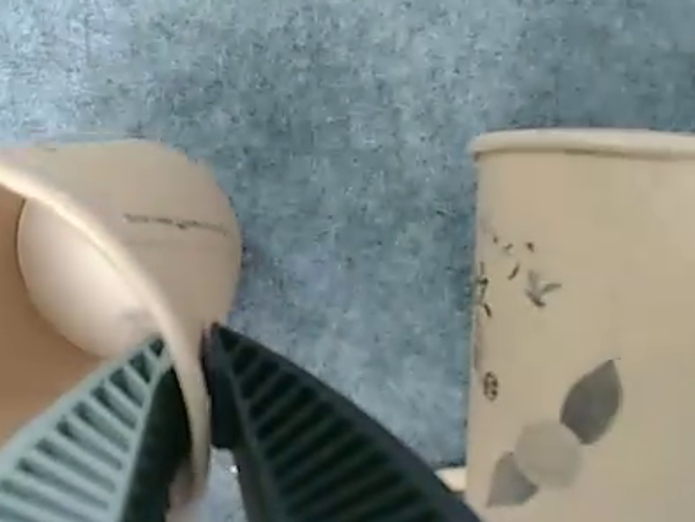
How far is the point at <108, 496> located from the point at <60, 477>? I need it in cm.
0.6 cm

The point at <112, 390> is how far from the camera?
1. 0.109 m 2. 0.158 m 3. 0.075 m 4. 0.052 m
1

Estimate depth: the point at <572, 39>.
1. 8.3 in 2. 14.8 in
1

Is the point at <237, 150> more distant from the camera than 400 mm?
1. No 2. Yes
1

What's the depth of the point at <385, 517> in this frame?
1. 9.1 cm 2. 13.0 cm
1

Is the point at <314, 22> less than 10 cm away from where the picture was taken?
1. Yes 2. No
2

